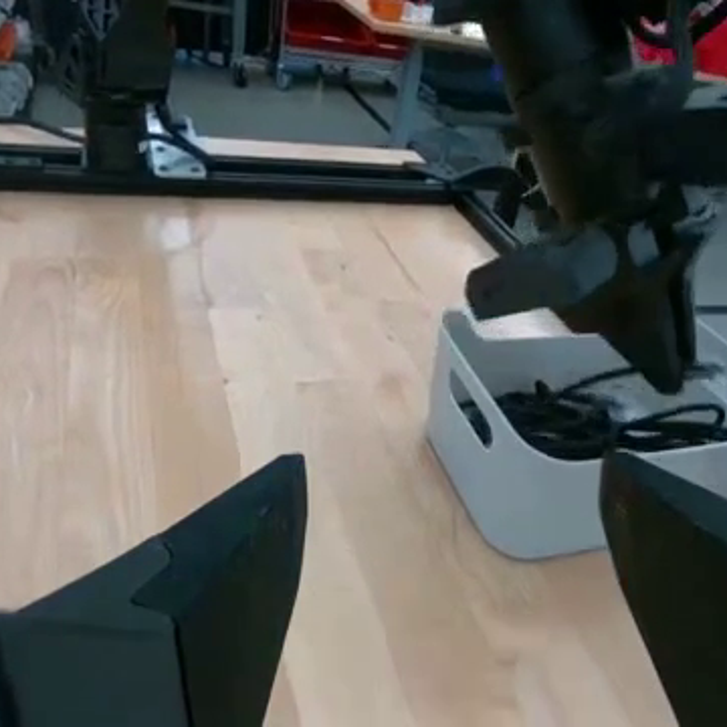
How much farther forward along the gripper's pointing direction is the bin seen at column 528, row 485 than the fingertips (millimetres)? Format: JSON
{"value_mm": 178}
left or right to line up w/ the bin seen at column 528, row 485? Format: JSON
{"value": "right"}
